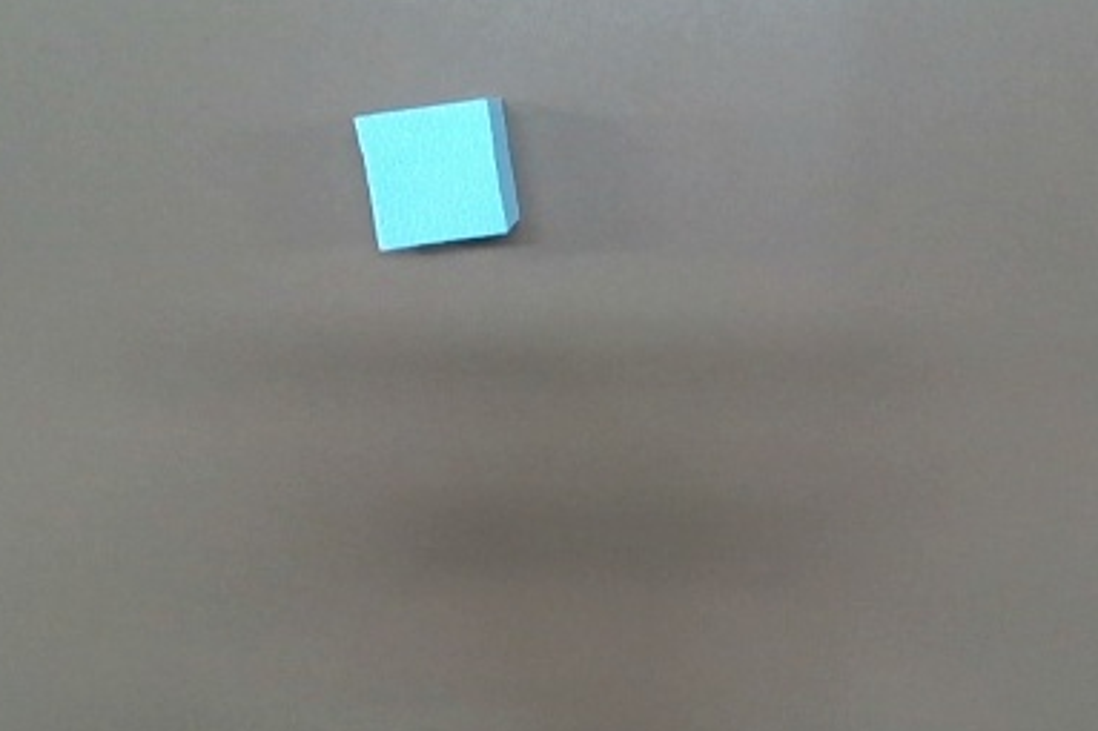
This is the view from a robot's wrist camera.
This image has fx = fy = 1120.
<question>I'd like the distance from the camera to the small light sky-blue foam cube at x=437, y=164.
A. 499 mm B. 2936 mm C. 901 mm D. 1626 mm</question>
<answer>A.</answer>
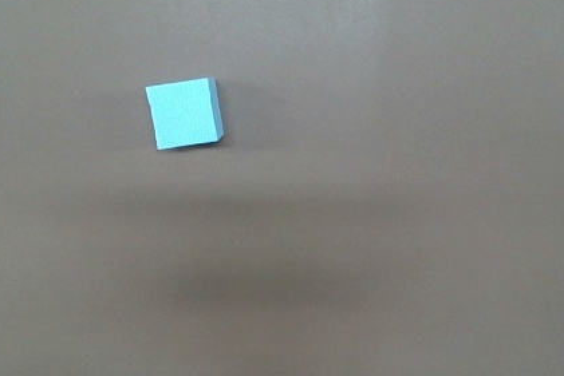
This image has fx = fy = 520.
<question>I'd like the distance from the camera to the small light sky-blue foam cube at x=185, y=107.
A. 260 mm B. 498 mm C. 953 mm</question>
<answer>B.</answer>
